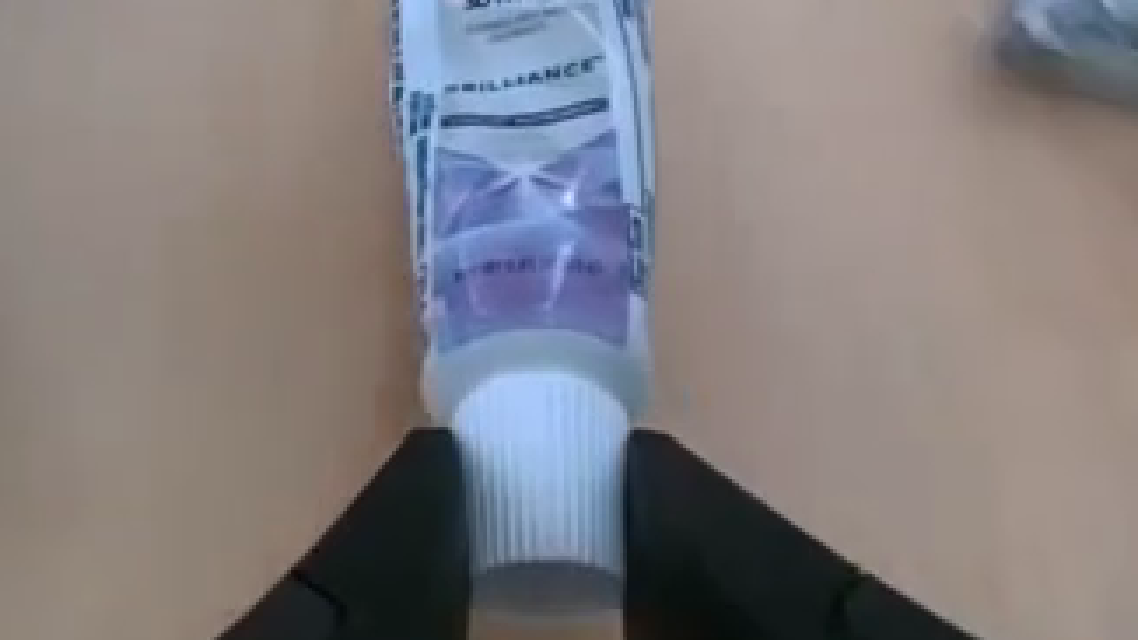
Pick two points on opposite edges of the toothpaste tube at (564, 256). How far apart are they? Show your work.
Physical span ≈ 2.4 cm
Edges: (411, 260), (649, 255)
Apparent span = √((649 − 411)² + (260 − 255)²) = 238 px
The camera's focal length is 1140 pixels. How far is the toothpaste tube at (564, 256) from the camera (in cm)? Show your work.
Distance from the camera = focal length × physical span ÷ apparent span = 1140 × 2.4 ÷ 238 = 11.5 cm
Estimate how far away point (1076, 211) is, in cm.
14.6
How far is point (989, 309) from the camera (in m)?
0.140
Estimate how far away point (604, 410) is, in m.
0.104
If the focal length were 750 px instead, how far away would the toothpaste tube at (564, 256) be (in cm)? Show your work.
Distance from the camera = focal length × physical span ÷ apparent span = 750 × 2.4 ÷ 238 = 7.6 cm
